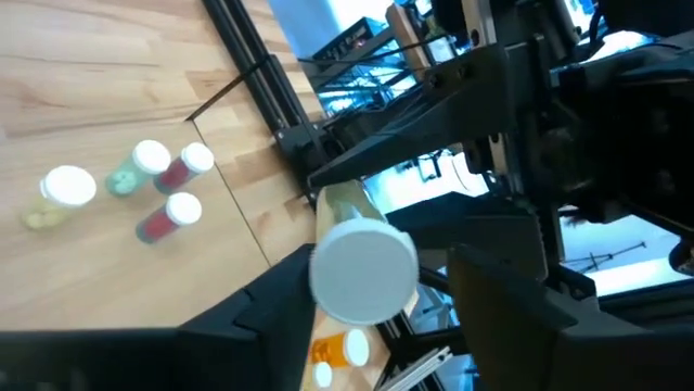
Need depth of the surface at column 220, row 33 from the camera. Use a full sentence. The z-distance from the camera to the surface at column 220, row 33 is 0.557 meters.
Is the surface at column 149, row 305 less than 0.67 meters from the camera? Yes.
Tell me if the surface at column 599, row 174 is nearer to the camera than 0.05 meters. No.
